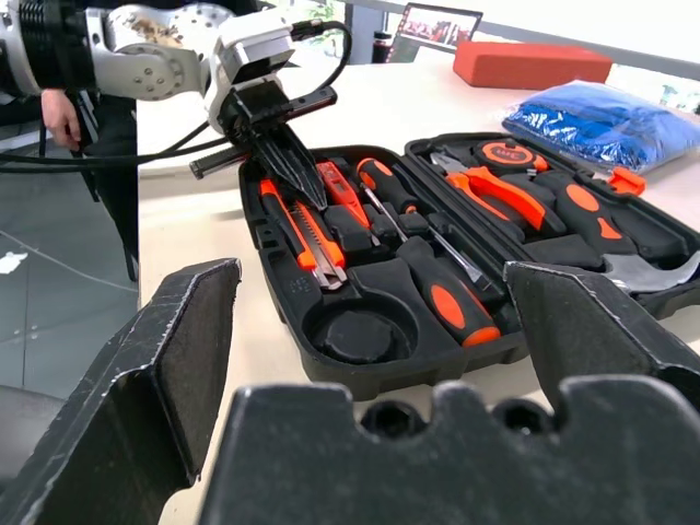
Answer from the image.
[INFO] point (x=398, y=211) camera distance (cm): 32.0
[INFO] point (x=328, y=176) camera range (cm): 34.9
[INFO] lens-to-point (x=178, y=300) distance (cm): 6.9
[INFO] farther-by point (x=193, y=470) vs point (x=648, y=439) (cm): 2.5
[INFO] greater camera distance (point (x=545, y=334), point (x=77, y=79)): point (x=77, y=79)
